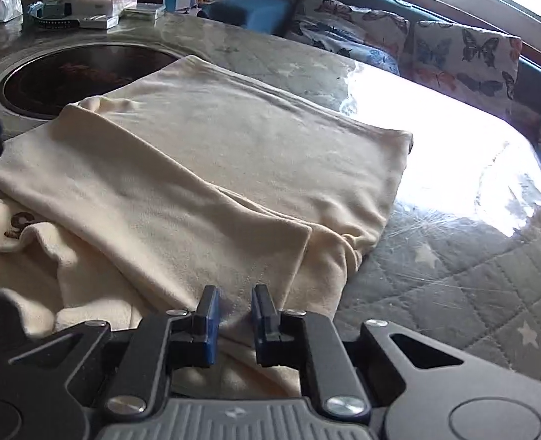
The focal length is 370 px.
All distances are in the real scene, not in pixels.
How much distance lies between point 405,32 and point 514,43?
61.8cm

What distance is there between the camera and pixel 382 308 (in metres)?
0.210

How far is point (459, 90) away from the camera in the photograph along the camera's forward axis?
165.0cm

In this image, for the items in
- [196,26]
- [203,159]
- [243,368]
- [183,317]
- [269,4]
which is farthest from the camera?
[269,4]

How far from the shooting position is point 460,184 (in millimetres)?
346

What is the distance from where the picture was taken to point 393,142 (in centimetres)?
36.0

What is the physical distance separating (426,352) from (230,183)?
20.4cm

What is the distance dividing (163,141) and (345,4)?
72.49 inches

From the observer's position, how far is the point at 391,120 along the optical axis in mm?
429

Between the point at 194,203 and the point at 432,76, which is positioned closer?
the point at 194,203

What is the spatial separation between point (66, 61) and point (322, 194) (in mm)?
375

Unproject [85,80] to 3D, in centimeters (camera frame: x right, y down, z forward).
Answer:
(-20.9, -16.0, 36.6)

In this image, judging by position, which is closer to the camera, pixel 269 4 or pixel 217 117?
pixel 217 117

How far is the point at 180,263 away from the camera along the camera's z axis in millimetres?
188

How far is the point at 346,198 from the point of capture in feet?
0.895

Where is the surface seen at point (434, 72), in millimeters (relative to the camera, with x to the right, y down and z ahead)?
(864, -743, 1679)

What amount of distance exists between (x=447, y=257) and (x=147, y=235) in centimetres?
21.1

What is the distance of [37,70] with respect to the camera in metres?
0.369

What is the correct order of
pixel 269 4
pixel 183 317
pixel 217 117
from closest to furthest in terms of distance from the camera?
pixel 183 317 → pixel 217 117 → pixel 269 4

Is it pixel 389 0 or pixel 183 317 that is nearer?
pixel 183 317

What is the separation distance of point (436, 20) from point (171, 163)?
2004 millimetres

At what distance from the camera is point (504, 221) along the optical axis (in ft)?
1.033

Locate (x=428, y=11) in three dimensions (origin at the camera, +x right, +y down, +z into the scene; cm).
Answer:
(96.9, -121.5, 180.7)
